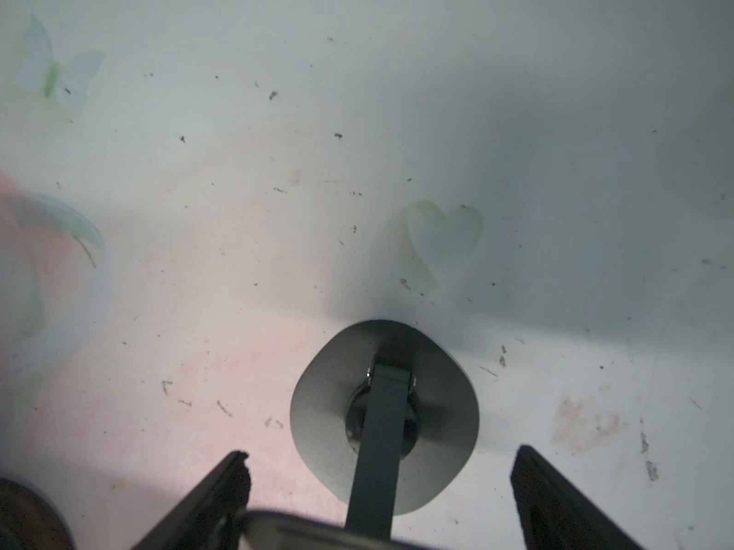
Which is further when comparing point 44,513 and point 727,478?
point 44,513

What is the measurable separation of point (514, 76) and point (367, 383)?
14.1 centimetres

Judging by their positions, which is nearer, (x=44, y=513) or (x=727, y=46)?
(x=727, y=46)

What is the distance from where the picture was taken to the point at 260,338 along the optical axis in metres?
0.147

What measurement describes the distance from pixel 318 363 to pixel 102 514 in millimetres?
136

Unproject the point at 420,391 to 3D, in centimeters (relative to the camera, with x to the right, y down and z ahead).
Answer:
(2.5, 5.0, 13.9)

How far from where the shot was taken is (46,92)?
0.154 metres

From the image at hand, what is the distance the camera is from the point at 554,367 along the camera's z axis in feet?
0.442

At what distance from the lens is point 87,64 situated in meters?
0.151

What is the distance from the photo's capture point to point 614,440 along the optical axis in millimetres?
133

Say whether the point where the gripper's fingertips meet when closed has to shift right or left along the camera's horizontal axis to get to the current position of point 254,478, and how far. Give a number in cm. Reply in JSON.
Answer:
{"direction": "left", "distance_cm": 5.6}

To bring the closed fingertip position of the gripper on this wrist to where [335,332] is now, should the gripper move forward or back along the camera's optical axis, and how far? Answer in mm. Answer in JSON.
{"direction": "forward", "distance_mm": 51}

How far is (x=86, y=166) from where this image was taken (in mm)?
153

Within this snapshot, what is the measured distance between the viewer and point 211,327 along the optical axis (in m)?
0.149

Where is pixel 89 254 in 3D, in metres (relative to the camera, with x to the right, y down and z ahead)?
(-0.134, -0.009, 0.154)

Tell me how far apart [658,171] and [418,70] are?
0.358 feet

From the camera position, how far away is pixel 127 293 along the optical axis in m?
0.152

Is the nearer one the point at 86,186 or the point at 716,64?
the point at 716,64

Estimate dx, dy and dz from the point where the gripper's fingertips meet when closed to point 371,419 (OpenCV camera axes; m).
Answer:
(0.000, -0.004, 0.021)

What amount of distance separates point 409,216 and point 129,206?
0.133 m

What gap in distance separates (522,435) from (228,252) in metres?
0.156

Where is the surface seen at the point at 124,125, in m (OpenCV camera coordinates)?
(-0.113, -0.065, 0.151)

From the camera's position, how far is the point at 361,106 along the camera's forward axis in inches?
5.51

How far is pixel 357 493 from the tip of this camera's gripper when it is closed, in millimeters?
10

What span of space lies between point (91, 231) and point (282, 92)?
0.111 meters
